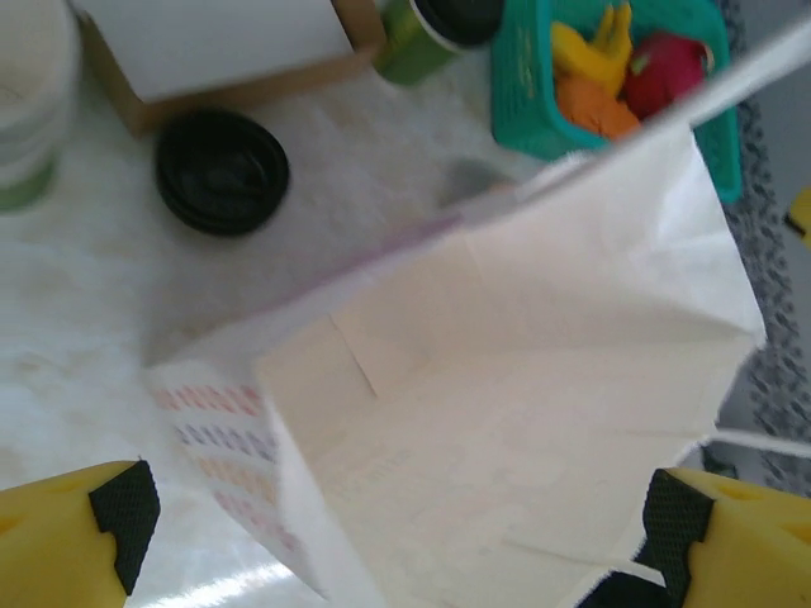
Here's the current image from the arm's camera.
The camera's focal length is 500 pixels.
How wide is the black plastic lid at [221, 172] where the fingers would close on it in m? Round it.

0.09 m

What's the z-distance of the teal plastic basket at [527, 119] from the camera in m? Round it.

0.48 m

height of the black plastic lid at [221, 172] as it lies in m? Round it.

0.04 m

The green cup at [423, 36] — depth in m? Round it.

0.38 m

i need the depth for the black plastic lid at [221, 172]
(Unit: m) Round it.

0.36 m

